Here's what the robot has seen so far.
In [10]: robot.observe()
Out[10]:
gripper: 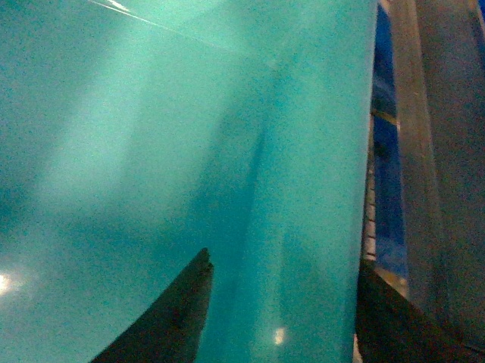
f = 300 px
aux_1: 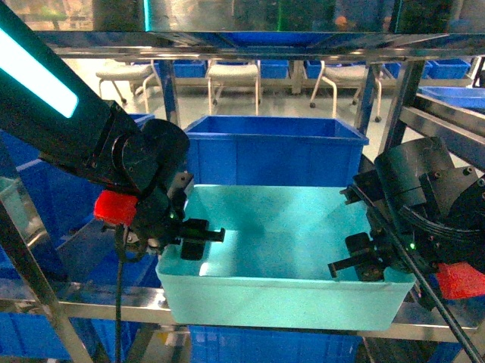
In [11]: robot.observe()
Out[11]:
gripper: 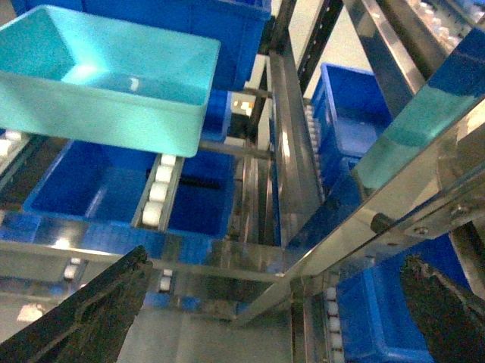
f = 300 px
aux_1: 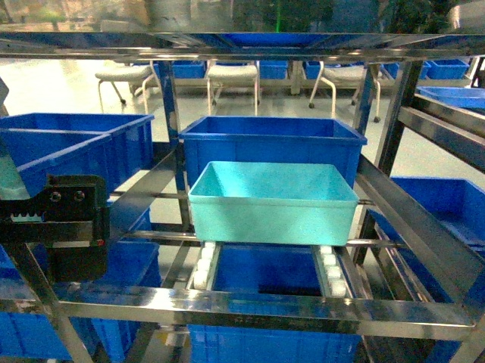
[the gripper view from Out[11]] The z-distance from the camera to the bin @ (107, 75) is 59.5 centimeters.
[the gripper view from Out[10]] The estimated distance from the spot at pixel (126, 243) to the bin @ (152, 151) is 4.8 centimeters.
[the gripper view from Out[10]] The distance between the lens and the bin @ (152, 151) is 15.8 centimeters.
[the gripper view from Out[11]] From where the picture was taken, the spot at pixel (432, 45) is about 42.3 centimeters away.
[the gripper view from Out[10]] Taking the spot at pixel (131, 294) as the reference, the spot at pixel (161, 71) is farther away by 3.7 centimeters.
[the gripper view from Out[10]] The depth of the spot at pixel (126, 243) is 14.3 centimeters.
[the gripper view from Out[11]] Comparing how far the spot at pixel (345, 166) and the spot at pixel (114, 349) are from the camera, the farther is the spot at pixel (345, 166).
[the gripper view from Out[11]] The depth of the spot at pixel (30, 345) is 6.0 centimeters.
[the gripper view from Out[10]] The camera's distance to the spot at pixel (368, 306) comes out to 7.5 centimeters.
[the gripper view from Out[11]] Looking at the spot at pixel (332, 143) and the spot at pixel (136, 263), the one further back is the spot at pixel (332, 143).
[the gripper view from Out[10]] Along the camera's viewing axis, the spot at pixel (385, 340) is 6.8 centimeters out.
